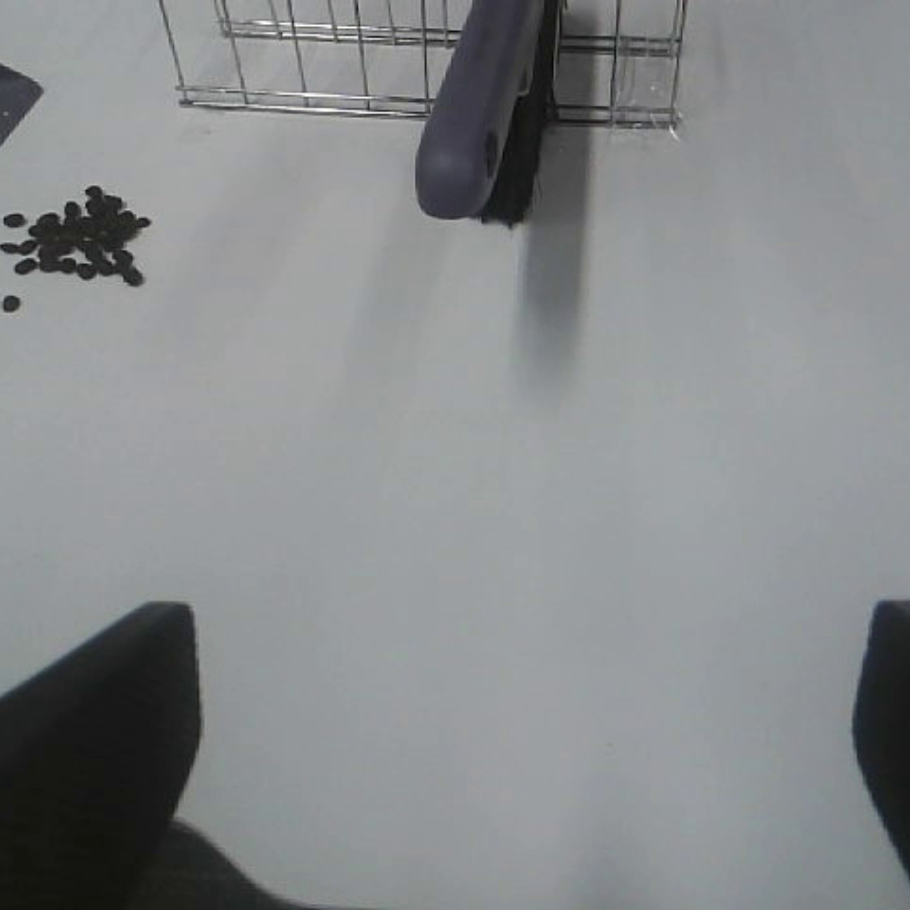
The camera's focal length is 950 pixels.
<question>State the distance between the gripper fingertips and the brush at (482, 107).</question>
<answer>approx. 28.3 centimetres</answer>
